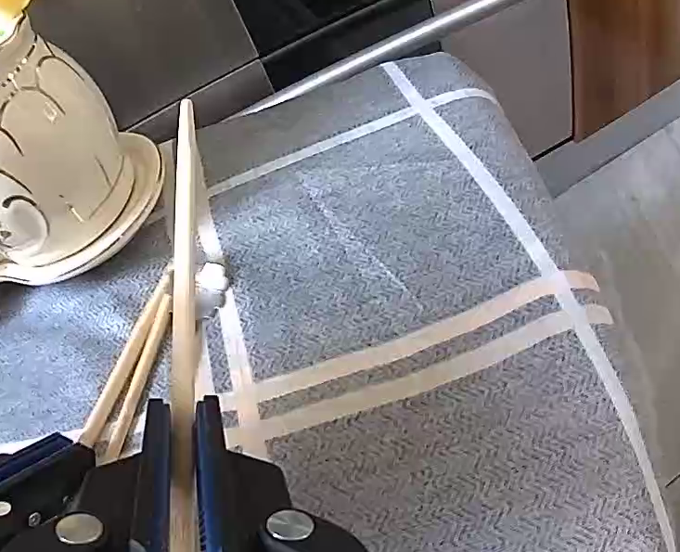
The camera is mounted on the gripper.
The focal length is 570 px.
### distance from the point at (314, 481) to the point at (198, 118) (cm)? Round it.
42

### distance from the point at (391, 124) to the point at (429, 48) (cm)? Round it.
33

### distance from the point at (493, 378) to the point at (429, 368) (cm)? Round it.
2

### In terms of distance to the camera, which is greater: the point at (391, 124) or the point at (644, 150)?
point at (644, 150)

